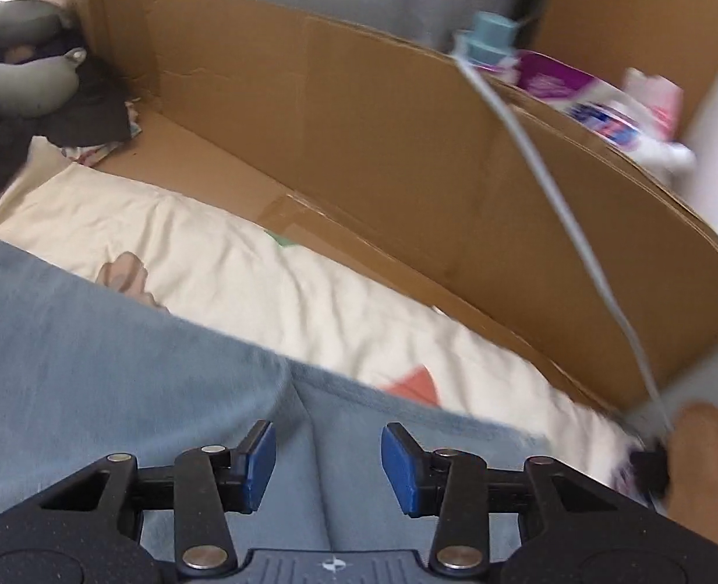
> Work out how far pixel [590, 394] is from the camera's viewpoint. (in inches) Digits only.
14.5
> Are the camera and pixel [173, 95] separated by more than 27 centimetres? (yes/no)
yes
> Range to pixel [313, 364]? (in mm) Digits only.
352
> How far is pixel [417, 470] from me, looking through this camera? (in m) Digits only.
0.089
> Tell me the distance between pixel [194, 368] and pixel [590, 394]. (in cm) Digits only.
36.0
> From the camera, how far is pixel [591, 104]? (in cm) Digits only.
27.9
